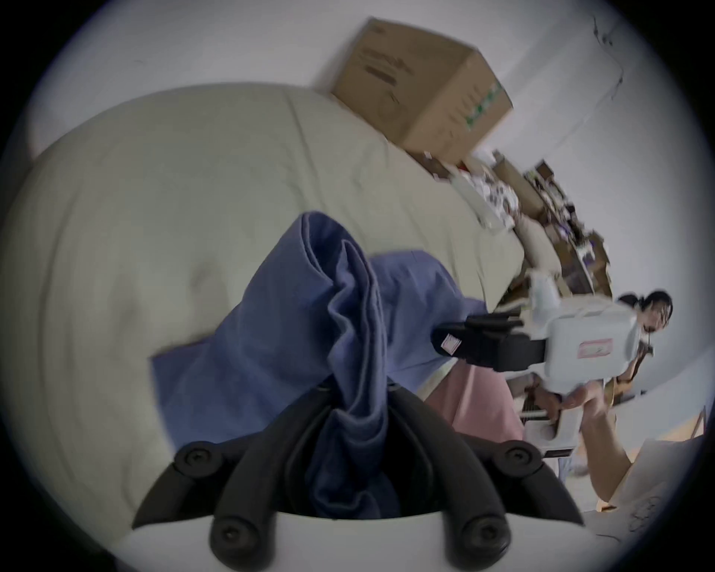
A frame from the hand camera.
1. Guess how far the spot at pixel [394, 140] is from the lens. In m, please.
I'd estimate 0.644 metres.
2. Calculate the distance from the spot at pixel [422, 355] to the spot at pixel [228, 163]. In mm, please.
About 411 millimetres.
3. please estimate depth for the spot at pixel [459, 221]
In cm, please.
About 54.4 centimetres.
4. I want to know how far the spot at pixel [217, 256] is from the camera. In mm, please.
Close to 206 millimetres.
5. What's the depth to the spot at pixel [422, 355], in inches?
Maybe 9.3 inches.
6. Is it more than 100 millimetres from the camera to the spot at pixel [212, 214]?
Yep
